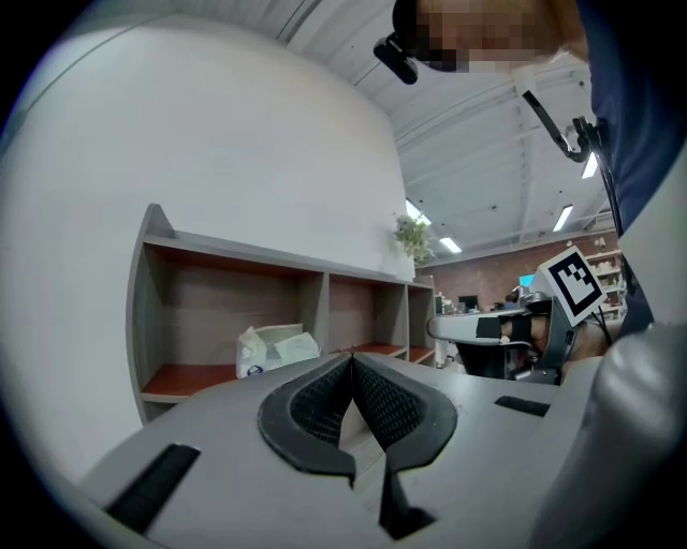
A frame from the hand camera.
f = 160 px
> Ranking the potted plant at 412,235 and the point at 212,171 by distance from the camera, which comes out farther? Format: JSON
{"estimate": "potted plant at 412,235"}
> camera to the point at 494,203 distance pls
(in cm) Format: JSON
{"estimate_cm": 200.4}
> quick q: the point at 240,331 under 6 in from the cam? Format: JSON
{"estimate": false}
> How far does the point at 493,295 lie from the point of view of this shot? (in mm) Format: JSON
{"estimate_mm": 3104}
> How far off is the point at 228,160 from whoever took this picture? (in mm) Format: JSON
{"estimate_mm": 327}
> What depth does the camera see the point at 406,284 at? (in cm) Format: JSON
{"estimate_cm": 52.5}
